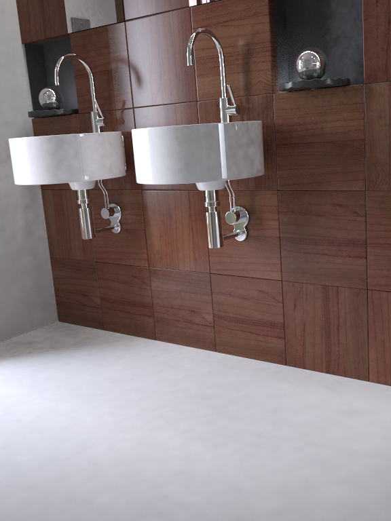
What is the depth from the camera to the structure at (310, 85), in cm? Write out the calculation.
Opposite edges: (278, 87), (350, 80)
True size across the view: about 22.5 cm
Apparent size = sqrt((350 - 278)^2 + (87 - 80)^2) = 72 px
Focal length: about 600 px
Depth = focal length * true size / apparent size = 600 * 22.5 / 72 = 187.5 cm
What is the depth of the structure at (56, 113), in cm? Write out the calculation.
Opposite edges: (28, 114), (78, 111)
True size across the view: about 21.8 cm
Apparent size = sqrt((78 - 28)^2 + (114 - 111)^2) = 50 px
Depth = focal length * true size / apparent size = 600 * 21.8 / 50 = 261.6 cm
